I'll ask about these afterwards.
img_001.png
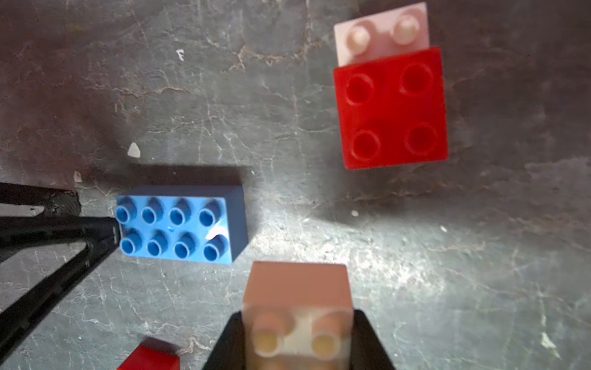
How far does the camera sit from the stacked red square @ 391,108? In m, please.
about 0.091 m
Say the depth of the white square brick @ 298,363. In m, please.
about 0.090 m
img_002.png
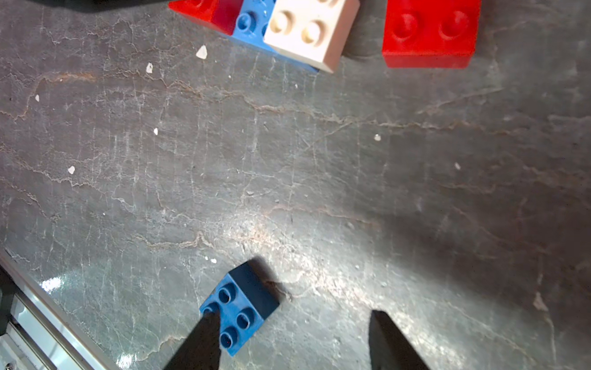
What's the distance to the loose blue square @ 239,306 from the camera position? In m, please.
about 0.171 m
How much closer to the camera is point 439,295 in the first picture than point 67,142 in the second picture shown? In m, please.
0.110 m
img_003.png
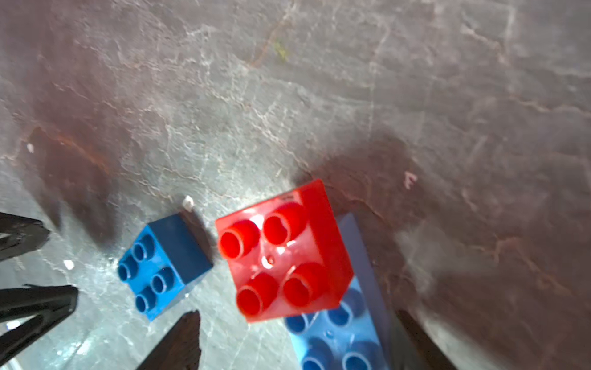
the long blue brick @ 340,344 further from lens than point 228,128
no
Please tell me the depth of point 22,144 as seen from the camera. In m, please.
about 0.206 m
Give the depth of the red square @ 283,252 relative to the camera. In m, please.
about 0.094 m
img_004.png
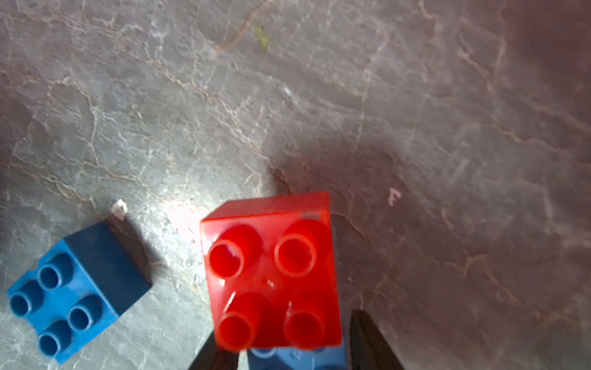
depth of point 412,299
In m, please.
about 0.110 m
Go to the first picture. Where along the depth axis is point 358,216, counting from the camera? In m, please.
about 0.144 m
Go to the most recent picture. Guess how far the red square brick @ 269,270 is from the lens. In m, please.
about 0.074 m
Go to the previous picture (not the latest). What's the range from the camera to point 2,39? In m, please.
about 0.201 m
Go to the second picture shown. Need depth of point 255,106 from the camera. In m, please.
about 0.181 m
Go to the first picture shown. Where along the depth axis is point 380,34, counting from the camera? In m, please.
about 0.104 m
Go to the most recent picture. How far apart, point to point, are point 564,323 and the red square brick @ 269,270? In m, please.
about 0.104 m
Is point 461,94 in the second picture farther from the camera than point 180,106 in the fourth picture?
yes
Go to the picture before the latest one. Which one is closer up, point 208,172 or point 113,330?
point 208,172
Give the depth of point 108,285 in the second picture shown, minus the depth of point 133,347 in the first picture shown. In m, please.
0.034 m
